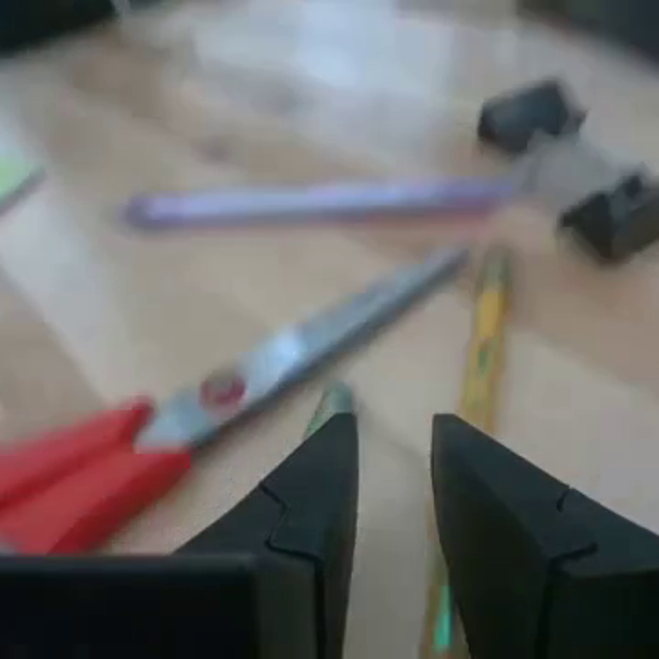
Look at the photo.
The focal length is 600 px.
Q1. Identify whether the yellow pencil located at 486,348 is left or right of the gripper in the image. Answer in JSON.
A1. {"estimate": "right"}

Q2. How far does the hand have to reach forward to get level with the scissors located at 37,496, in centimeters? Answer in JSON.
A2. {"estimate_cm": 0.8}

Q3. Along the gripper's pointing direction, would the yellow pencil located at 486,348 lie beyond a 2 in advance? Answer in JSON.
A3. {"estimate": false}

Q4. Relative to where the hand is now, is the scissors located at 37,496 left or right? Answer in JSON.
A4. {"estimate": "left"}

